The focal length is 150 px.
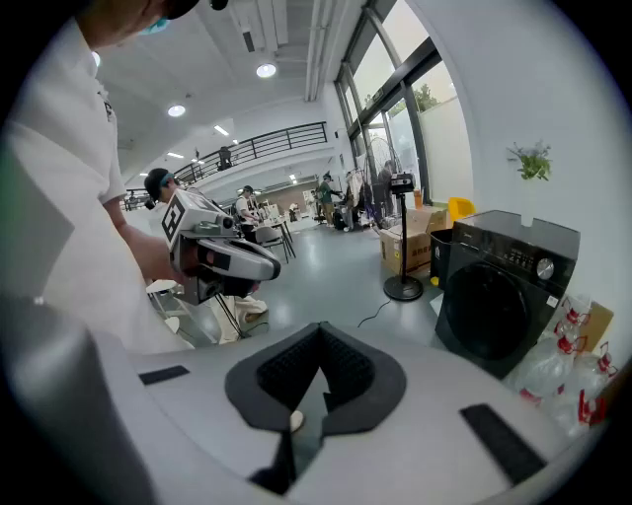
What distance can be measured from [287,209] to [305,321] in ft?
14.799

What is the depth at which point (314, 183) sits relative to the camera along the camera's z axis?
4.878 metres

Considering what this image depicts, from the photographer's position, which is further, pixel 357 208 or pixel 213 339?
pixel 357 208

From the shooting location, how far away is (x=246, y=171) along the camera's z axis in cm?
417.8

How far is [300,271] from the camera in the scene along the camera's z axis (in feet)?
7.486

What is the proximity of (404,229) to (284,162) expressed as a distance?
4.475m

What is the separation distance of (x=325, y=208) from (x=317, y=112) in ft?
11.134

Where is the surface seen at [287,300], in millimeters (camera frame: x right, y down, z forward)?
(-344, 575, 1681)

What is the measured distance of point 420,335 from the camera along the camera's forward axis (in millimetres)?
902

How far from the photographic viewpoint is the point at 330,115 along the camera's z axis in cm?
378.6

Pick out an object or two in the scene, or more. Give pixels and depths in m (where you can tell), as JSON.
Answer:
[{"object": "railed mezzanine", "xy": [277, 137], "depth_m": 4.160}, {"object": "ceiling lights", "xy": [263, 71]}]

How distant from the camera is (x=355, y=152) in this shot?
406.1 cm

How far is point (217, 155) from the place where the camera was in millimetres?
3918

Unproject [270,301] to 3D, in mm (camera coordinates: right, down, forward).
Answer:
(-573, 609, 1718)

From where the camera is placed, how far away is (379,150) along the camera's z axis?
2838mm

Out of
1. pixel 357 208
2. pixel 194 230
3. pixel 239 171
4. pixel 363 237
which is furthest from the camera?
pixel 239 171

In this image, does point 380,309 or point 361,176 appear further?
point 361,176

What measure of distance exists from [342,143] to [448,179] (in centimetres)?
368.3
